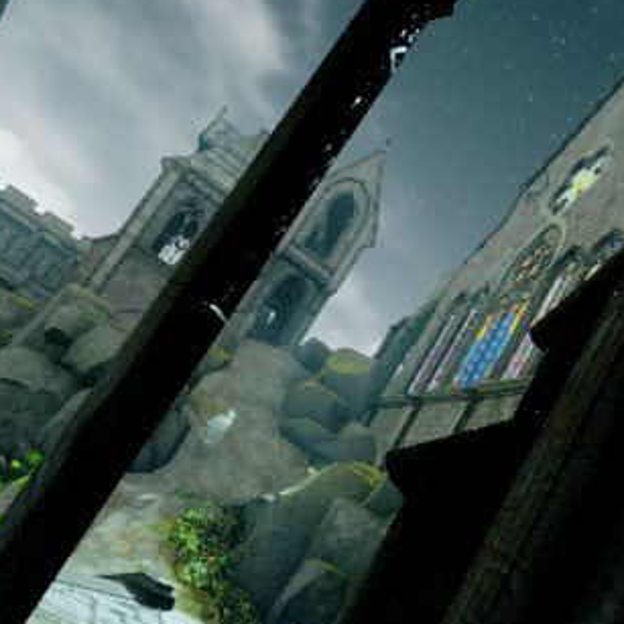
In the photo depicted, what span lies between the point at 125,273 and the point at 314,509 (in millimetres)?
23477

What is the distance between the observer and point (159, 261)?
1558 inches

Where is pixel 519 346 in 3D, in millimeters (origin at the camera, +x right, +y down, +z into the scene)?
(8267, 1386, 25262)

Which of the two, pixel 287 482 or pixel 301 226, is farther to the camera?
pixel 301 226

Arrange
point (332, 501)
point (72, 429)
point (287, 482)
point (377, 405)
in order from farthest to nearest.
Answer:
1. point (377, 405)
2. point (287, 482)
3. point (332, 501)
4. point (72, 429)

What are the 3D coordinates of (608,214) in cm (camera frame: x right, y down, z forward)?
(1163, -374, 2530)

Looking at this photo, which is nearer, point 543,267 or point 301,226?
point 543,267

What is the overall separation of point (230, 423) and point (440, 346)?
11.4 m

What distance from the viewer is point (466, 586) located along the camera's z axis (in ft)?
4.96

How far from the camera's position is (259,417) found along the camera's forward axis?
2917 centimetres

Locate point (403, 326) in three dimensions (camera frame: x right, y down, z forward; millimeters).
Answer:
(5746, 1020, 40412)

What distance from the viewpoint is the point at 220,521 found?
2068 cm

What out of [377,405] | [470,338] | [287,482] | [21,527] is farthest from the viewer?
[377,405]

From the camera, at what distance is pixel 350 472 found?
20114 millimetres

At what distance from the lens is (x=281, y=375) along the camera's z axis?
1318 inches

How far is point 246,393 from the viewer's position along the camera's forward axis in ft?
101

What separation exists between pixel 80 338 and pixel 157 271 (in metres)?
14.9

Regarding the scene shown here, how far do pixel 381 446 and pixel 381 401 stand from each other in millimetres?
3961

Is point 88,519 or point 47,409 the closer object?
point 88,519

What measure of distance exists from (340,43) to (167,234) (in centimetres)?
4644

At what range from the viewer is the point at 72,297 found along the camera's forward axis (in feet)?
94.7

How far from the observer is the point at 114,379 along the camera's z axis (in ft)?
4.31

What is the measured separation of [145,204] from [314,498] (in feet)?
81.2
